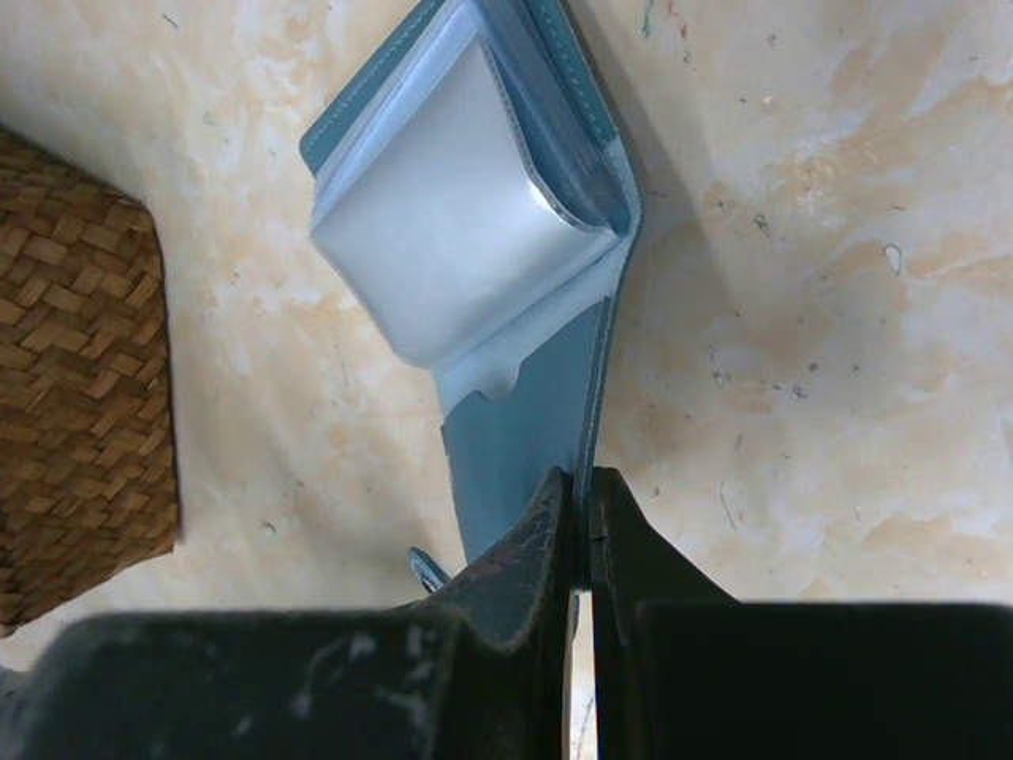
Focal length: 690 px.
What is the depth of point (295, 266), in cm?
23.9
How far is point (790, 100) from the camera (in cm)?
14.7
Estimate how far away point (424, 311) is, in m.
0.193
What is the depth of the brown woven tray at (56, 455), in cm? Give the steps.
True size ≈ 19.1 cm
Edges: (57, 160), (57, 604)
Size in pixels = 604 − 160 = 444 px
Distance from the camera = focal length × true size ÷ size in pixels = 690 × 19.1 ÷ 444 = 29.7 cm
